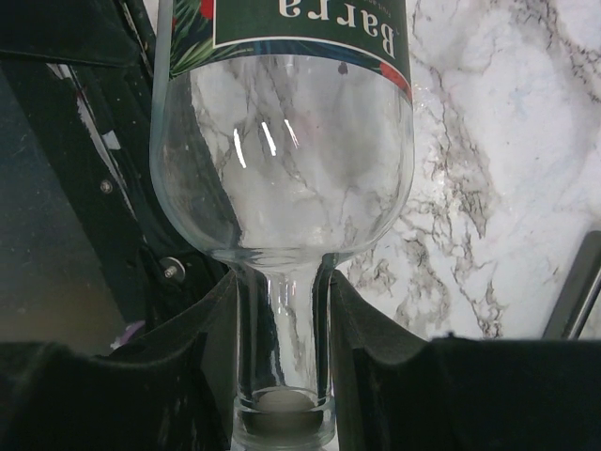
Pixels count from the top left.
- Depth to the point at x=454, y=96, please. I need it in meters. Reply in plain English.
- 0.266 m.
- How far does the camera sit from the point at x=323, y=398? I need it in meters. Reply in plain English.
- Estimated at 0.114 m.
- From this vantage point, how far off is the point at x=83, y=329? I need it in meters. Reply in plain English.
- Its depth is about 0.396 m.
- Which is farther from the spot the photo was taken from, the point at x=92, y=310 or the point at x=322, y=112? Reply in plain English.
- Probably the point at x=92, y=310.
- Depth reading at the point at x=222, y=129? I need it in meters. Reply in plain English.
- Looks like 0.097 m.
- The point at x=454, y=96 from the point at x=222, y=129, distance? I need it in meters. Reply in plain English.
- I get 0.226 m.
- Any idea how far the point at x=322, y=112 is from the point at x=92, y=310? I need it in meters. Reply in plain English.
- About 0.386 m.
